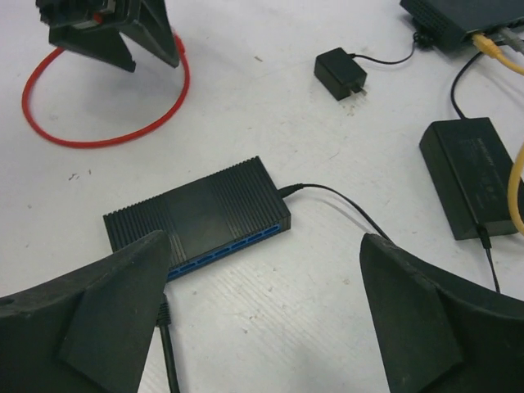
Operator: With x right, y down, z forward as the camera axes, give the position of the plug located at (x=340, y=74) relative to the gripper's fingertips in centimeters.
Robot: (7.4, -14.5, 21.9)
